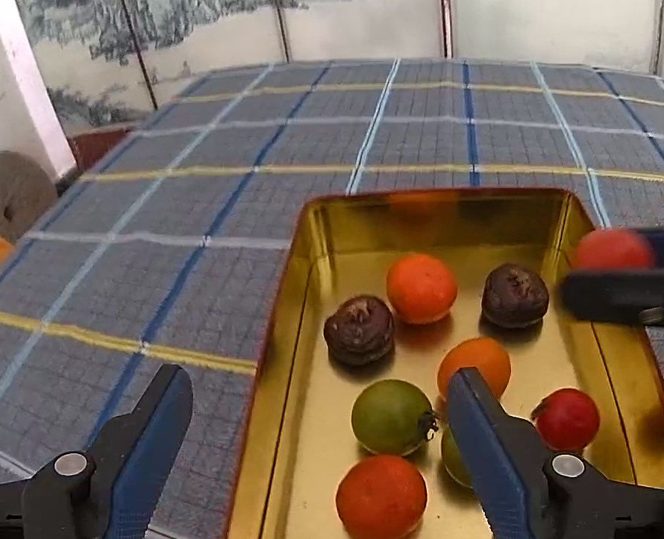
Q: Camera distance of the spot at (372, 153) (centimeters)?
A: approximately 42 cm
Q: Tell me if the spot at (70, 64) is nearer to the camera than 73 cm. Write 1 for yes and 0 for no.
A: 0
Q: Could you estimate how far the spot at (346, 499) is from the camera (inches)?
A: approximately 7 in
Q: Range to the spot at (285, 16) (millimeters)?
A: approximately 1093 mm
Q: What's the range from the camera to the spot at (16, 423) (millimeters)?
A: approximately 235 mm
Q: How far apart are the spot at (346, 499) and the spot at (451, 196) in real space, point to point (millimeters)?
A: approximately 188 mm
